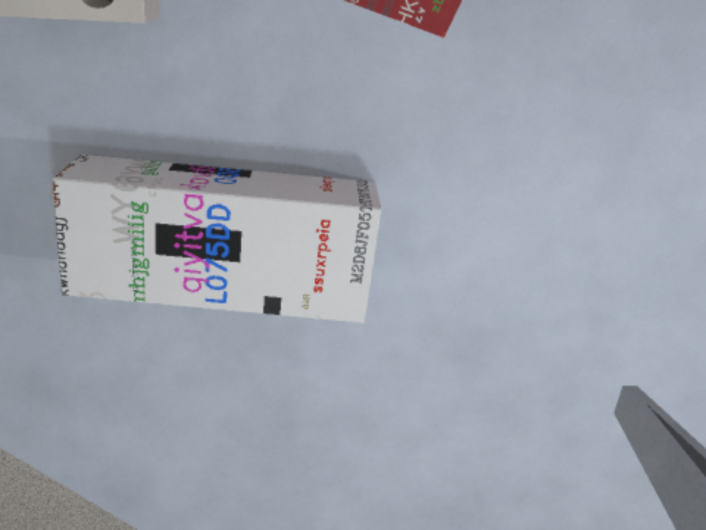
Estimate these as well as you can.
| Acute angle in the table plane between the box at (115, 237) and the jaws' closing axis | 5 degrees |
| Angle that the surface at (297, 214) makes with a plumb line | 90 degrees |
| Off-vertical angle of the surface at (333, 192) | 0 degrees |
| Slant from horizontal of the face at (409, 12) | 15 degrees |
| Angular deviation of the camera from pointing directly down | 25 degrees |
